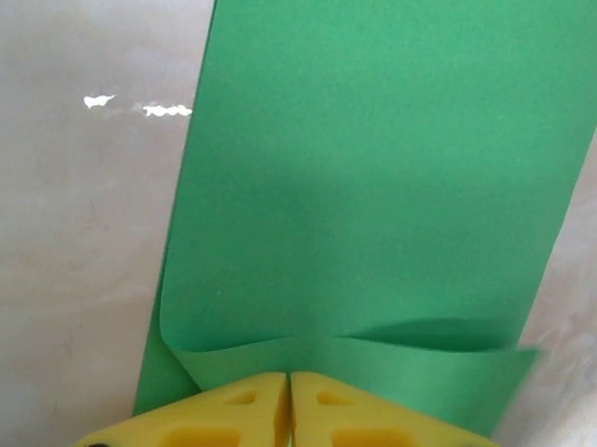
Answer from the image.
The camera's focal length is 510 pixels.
<question>Estimate the distance from the camera to point <486, 328>.</question>
<answer>Close to 0.125 m.</answer>
<question>What's the z-distance of point <493, 226> from the camera?</question>
<answer>About 0.115 m.</answer>
<question>Estimate how far from the lens point <281, 320> is.</question>
<answer>Depth: 0.091 m.</answer>
<question>From the camera's point of view, is point <313, 410> more than 0.041 m away?</question>
<answer>yes</answer>
<question>Point <88, 95> — depth?</question>
<answer>Approximately 0.063 m.</answer>
<question>Depth estimate for point <382, 139>, please.</question>
<answer>Depth: 0.091 m.</answer>
<question>Can you tell how far point <3, 359> is from the camera?</question>
<answer>Looks like 0.066 m.</answer>
